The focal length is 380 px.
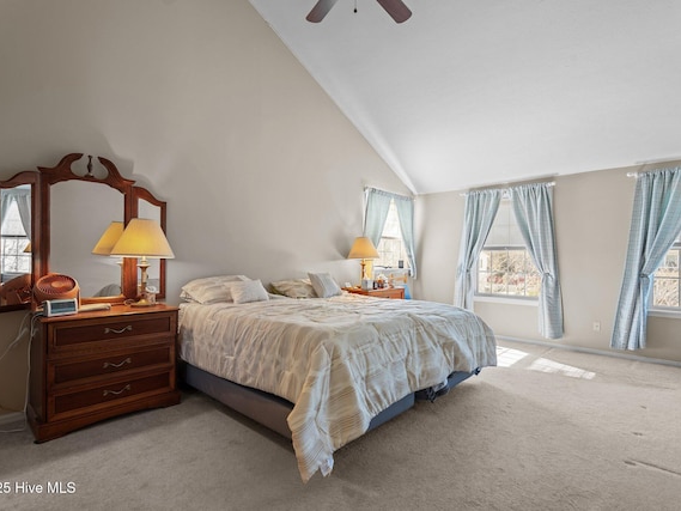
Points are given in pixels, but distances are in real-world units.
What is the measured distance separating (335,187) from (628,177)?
3.47 meters

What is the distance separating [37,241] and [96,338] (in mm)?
861

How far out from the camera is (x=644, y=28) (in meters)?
2.89

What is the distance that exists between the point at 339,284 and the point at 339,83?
2.52 meters

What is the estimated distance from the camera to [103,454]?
2173 millimetres

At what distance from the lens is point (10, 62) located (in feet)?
8.57

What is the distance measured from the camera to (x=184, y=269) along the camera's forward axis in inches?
139

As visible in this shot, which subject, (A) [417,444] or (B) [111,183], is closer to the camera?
(A) [417,444]

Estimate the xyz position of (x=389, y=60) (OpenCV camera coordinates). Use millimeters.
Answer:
(525, -2070, 3982)

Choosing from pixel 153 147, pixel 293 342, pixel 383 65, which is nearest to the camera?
pixel 293 342

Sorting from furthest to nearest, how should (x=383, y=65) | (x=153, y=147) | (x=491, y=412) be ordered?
1. (x=383, y=65)
2. (x=153, y=147)
3. (x=491, y=412)

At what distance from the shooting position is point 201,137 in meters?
3.64

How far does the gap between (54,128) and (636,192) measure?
5631 millimetres

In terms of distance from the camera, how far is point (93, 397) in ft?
8.16

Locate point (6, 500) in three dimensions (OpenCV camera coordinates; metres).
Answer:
(-1.53, 1.13, 1.77)

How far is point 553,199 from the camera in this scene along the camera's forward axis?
4823 mm

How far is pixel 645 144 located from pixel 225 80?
14.5 feet

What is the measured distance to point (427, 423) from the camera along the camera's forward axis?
8.35 ft

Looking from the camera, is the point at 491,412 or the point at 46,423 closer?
the point at 46,423

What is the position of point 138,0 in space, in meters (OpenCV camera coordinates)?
(-1.68, -2.12, 3.18)

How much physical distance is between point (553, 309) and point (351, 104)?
12.1 feet

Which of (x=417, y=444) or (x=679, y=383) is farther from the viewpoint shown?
(x=679, y=383)

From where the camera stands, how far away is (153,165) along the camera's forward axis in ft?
11.0
